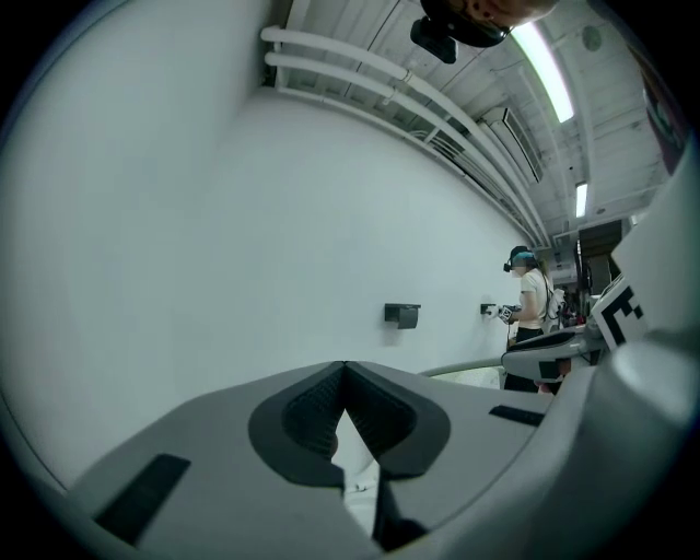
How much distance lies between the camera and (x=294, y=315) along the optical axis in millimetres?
693

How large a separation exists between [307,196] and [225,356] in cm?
84.1

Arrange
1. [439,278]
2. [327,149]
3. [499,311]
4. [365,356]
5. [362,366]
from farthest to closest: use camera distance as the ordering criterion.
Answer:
[499,311]
[439,278]
[327,149]
[365,356]
[362,366]

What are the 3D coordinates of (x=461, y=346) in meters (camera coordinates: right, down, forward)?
(0.861, 0.507, 1.084)

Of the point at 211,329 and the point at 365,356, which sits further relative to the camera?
the point at 365,356

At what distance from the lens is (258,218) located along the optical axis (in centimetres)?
68.2

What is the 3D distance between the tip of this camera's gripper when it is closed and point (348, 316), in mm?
685

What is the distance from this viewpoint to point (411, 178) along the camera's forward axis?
3.697 ft

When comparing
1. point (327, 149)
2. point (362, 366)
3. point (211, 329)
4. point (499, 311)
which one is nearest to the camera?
point (362, 366)

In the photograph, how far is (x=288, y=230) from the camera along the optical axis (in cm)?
72.9

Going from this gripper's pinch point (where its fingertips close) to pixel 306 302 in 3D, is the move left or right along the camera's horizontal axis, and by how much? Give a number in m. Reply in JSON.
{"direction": "left", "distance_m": 0.198}

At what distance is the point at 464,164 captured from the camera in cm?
141.4

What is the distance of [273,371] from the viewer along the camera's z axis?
622 millimetres

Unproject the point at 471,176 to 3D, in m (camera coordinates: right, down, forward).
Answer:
(1.514, -1.289, 1.562)

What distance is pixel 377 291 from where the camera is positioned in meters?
0.865

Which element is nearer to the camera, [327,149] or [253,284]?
[253,284]

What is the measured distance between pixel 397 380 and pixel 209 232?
0.866m

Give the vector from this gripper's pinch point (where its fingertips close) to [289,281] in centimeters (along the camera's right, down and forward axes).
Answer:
(-27.3, -4.9, 59.4)

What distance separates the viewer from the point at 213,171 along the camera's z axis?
60.8 cm

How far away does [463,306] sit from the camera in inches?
45.17

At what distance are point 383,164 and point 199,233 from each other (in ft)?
3.928

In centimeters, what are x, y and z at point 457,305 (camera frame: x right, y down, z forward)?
(82.5, 19.1, 111.9)

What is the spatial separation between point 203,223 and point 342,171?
2.626 ft

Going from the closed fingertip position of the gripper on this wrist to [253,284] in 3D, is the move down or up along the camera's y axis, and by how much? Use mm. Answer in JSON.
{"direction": "up", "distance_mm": 35}

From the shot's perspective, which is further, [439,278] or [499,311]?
[499,311]

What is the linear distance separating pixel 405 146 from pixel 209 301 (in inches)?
70.60

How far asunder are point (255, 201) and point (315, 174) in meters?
0.365
